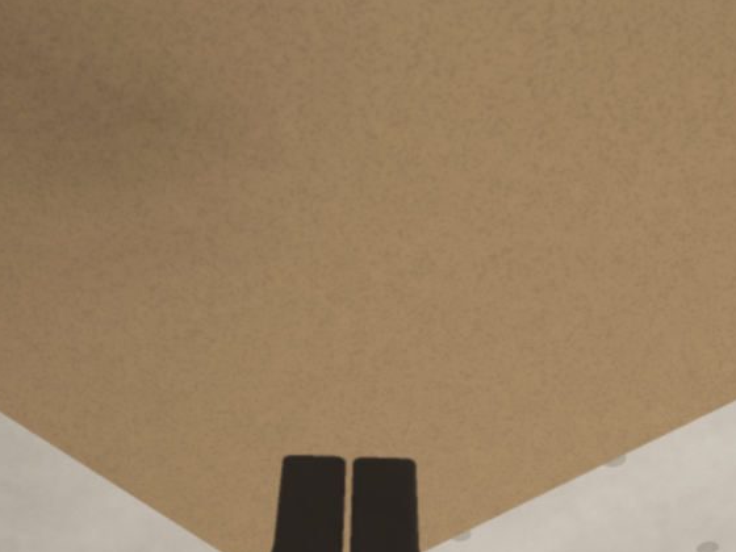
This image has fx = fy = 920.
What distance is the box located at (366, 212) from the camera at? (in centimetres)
19.7 centimetres
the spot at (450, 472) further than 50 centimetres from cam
no
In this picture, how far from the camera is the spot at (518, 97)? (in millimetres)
179 millimetres
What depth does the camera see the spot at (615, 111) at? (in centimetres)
18.1 centimetres
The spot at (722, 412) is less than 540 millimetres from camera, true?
yes
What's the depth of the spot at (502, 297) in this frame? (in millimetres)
211 millimetres
